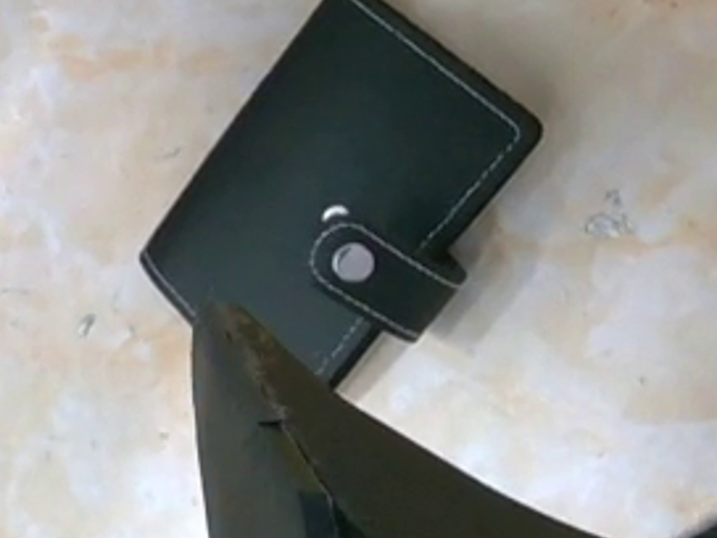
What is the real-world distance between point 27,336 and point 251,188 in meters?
0.114

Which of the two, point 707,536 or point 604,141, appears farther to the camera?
point 604,141

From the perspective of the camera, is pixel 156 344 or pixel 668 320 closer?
pixel 668 320

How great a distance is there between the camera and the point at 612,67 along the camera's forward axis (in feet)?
0.983

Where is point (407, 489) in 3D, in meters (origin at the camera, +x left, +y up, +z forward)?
(-0.003, -0.016, 0.090)

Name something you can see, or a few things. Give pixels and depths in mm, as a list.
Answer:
- table (657,291): 290 mm
- wallet (346,185): 315 mm

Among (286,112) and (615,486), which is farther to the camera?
(286,112)

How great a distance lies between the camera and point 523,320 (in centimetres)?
30.4

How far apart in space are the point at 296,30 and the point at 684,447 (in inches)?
6.14

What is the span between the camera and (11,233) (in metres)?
0.400

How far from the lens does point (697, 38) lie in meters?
0.291

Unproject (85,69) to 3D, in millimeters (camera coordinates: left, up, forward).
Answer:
(96, 70, 389)

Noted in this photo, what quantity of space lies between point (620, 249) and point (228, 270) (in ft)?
0.342

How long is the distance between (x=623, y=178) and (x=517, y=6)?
5.4 centimetres

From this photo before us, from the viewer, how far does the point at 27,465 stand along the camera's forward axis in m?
0.384

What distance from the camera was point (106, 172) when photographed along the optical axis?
14.96 inches

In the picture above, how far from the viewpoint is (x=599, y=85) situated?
0.300m

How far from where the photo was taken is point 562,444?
297 millimetres
